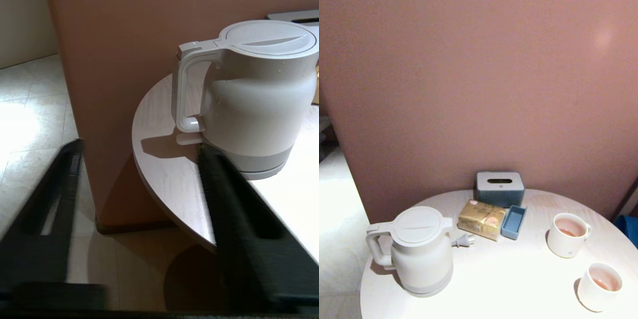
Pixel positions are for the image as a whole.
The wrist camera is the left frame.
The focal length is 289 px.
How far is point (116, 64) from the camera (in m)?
0.724
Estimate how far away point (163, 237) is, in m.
1.159
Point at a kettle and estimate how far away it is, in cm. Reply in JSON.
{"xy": [253, 97], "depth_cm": 34.3}
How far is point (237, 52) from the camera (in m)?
0.327
